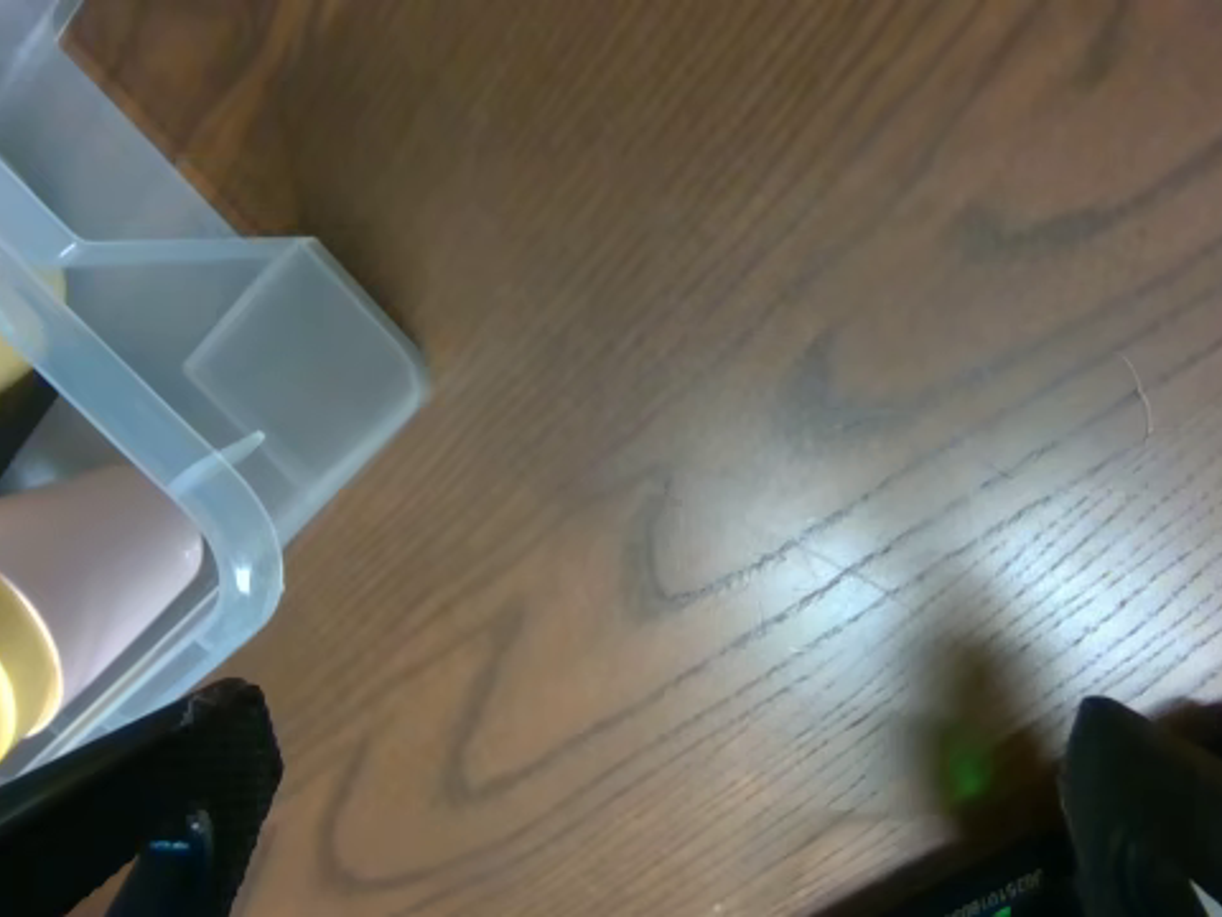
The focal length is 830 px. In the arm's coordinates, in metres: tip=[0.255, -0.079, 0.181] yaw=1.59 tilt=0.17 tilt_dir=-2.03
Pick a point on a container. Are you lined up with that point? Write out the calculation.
Container: at (225, 360)
Going straight down, the gripper lands at: (746, 362)
Gap right in the image ~ -0.191 m
Gap up in the image ~ -0.006 m
Image right, in the arm's axes = (cos(yaw), sin(yaw)) = (cos(1.59), sin(1.59)) = (-0.019, 1.000)
Image up, in the arm's axes = (-sin(yaw), cos(yaw)) = (-1.000, -0.019)
Move = gap right * image right + gap up * image up = -0.191 * (-0.019, 1.000) + (-0.006) * (-1.000, -0.019) = (0.010, -0.191) m
Goal = tip + move = (0.255, -0.079) + (0.010, -0.191) = (0.265, -0.270) m
Distance to move = sqrt(0.010**2 + (-0.191)**2) = 0.191 m
Lined up (within 0.02 m)? 0.191 >= 0.02, so no
